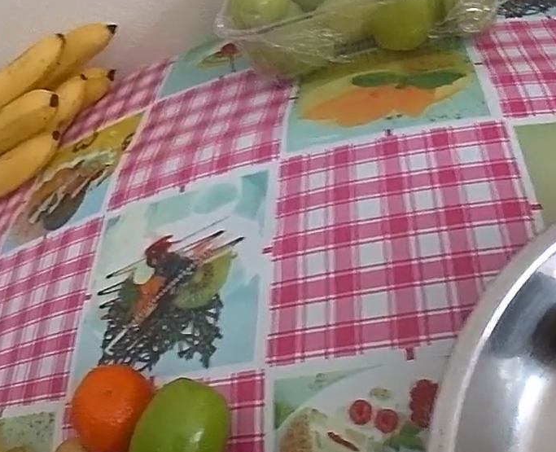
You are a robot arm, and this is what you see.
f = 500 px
point (x=501, y=113) depth from viewpoint ... 248 mm
depth reading for point (x=79, y=224) ... 331 mm
camera-to-point (x=236, y=302) distance ... 233 mm
